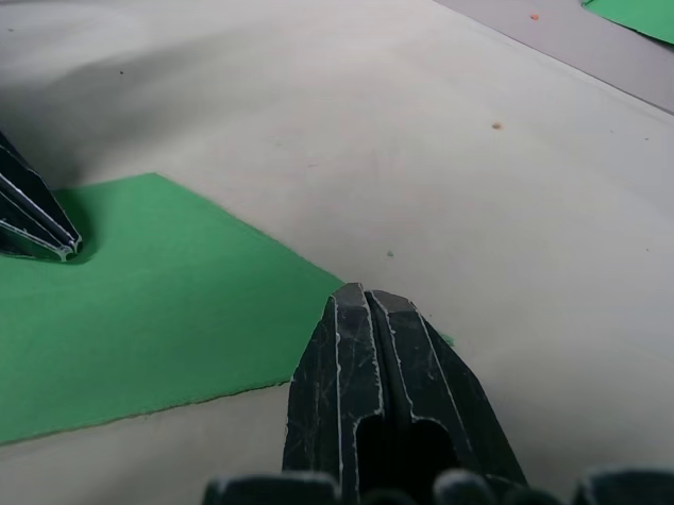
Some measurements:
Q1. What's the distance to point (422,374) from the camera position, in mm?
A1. Approx. 64 millimetres

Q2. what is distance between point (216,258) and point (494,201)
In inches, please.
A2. Approx. 3.3 inches

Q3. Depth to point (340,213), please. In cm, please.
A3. Approx. 12.2 centimetres

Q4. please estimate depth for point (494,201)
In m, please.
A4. Approx. 0.128 metres

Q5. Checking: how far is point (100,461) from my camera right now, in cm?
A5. Approx. 8.1 centimetres

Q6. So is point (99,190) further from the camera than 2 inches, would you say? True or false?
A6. True

